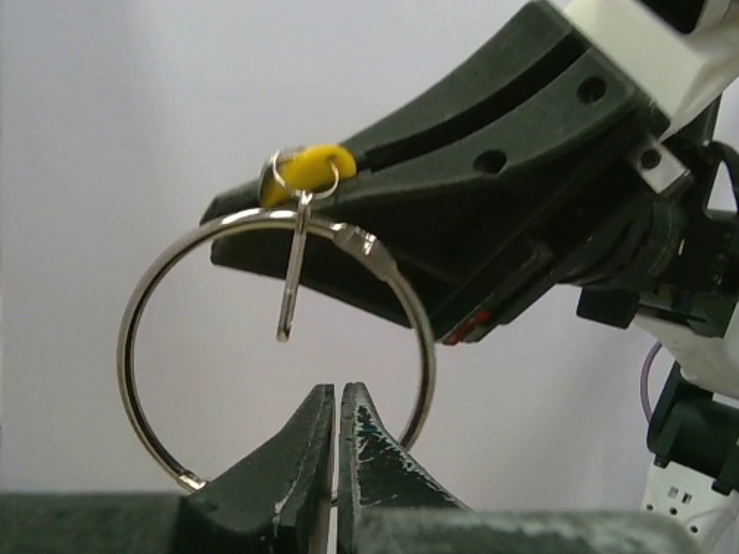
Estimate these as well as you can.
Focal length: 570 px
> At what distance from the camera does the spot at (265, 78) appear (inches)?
Its depth is about 28 in.
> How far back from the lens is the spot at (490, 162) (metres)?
The depth is 0.16 m.
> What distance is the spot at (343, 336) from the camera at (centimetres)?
Approximately 74 cm.
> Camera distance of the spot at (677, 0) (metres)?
Looks like 0.16 m.
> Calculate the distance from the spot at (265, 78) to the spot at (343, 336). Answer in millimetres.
I'd say 336 mm.
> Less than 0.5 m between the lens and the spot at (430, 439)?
nope
